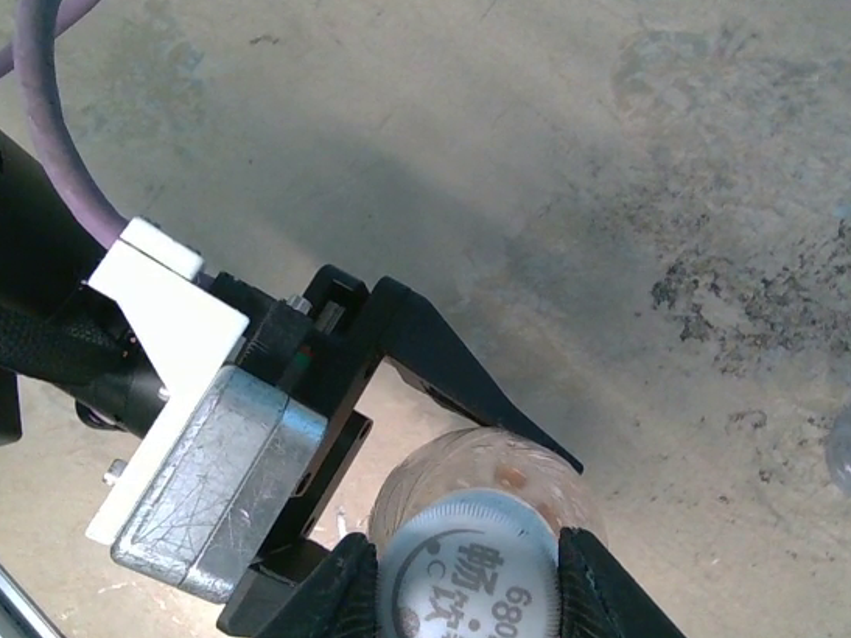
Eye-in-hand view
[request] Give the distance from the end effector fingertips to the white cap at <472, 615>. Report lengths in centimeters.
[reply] 0.8 cm.
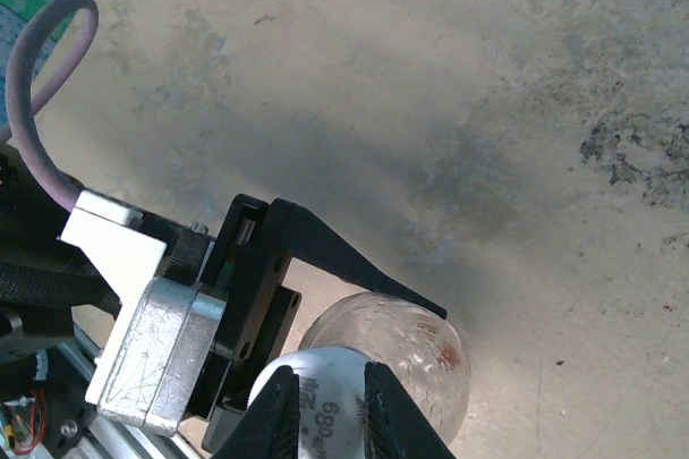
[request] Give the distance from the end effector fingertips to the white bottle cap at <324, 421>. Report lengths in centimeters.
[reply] 0.7 cm.
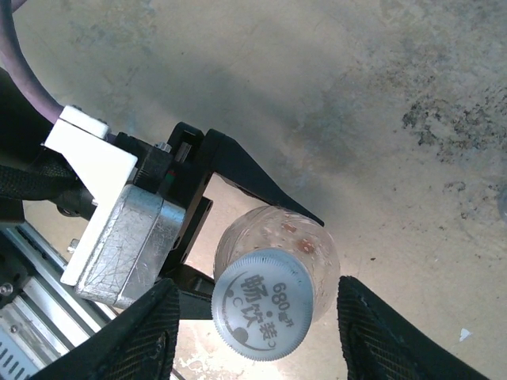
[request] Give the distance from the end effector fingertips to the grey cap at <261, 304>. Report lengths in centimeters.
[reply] 0.9 cm.
